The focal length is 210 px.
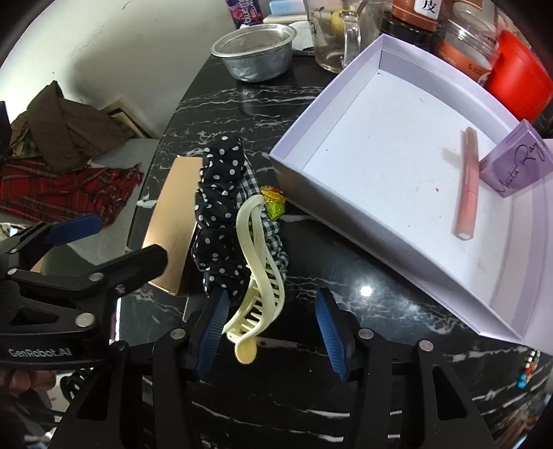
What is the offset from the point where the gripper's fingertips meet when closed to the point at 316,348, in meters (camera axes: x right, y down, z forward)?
(0.030, 0.045, 0.007)

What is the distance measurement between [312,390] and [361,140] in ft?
0.678

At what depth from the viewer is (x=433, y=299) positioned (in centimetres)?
12.5

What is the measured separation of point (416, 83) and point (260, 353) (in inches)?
12.73

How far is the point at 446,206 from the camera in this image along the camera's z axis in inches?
5.27

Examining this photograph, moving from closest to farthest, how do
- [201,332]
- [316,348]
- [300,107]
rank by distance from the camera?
[201,332] → [316,348] → [300,107]

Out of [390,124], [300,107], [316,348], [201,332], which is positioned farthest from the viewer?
[300,107]

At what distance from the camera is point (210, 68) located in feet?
0.778

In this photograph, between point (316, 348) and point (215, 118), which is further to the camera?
point (215, 118)

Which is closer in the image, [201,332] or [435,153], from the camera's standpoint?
[201,332]

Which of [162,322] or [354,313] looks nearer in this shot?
[354,313]

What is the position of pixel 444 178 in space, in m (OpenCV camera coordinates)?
(0.153, -0.051, 0.139)

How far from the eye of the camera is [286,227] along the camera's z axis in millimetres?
160

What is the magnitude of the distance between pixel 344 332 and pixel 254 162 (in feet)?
0.496

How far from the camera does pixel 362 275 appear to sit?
142 mm

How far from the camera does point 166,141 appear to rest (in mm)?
210

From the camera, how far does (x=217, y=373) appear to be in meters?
0.143

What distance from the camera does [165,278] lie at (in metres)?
0.128

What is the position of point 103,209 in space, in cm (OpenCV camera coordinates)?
(-54.8, -8.4, 52.9)

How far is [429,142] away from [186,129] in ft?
0.848

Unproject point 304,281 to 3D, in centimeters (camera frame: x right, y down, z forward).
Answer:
(2.3, 3.3, 14.9)

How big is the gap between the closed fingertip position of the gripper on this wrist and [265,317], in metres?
0.020

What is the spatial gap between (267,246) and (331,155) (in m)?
0.097

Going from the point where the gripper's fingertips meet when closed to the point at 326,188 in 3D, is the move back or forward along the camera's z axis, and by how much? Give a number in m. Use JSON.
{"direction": "back", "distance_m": 0.029}

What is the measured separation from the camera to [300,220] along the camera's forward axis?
15.9cm

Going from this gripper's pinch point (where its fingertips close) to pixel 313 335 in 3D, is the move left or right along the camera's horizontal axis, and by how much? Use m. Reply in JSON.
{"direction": "right", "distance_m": 0.028}

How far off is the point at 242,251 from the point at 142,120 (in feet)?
2.592
